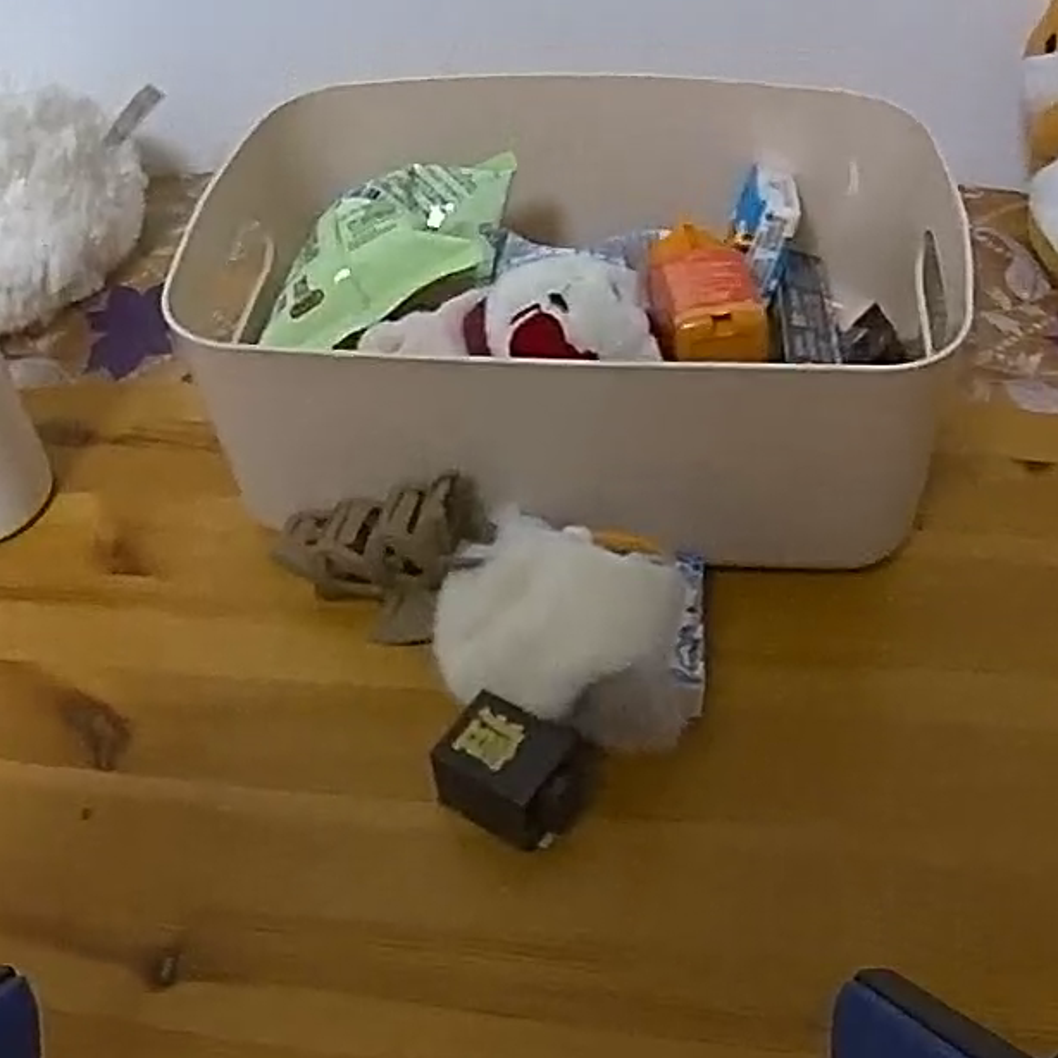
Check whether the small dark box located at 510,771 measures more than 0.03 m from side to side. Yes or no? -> Yes
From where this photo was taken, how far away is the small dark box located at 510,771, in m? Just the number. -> 0.412
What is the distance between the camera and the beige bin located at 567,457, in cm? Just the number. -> 43.3
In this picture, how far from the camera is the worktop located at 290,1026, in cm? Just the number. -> 40.5
